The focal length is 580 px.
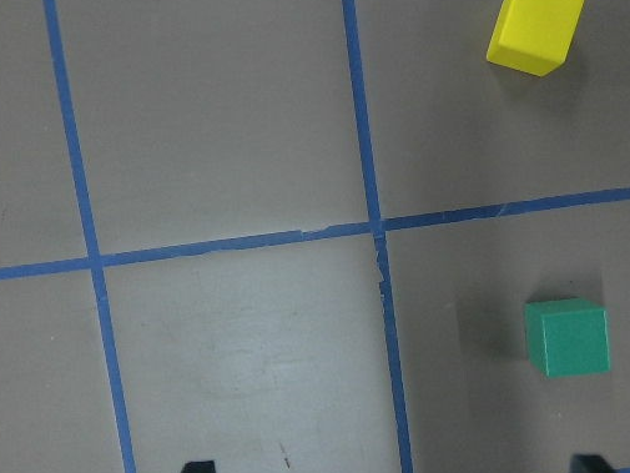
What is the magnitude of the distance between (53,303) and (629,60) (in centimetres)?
52.1

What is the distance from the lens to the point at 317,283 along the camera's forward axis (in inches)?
19.25

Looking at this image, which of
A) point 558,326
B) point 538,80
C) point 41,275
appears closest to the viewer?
point 558,326

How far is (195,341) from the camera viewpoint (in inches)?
19.74

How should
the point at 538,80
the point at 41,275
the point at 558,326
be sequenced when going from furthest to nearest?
1. the point at 41,275
2. the point at 538,80
3. the point at 558,326

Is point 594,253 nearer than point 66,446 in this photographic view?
Yes

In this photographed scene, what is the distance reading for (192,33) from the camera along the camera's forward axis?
1.586ft

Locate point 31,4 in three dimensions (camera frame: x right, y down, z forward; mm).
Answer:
(-232, -190, 493)

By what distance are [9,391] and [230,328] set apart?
20.6cm

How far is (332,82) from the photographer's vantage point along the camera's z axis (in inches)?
18.76

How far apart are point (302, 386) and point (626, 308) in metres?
0.282

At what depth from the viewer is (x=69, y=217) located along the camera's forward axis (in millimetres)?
503

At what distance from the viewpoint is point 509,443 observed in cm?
48.4

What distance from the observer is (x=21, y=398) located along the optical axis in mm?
518

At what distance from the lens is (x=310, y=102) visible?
0.479m

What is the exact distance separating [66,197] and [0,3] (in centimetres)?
16.7

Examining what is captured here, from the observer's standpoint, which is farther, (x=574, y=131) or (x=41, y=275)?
(x=41, y=275)

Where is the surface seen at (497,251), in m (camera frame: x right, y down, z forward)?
(0.152, 0.012, 0.474)

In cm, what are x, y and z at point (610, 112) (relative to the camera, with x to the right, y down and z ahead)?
(23.9, -10.0, 45.8)

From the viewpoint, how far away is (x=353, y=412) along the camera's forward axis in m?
0.494

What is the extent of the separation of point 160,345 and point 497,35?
371mm

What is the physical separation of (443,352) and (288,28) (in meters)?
0.298

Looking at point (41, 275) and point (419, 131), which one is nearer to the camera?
point (419, 131)
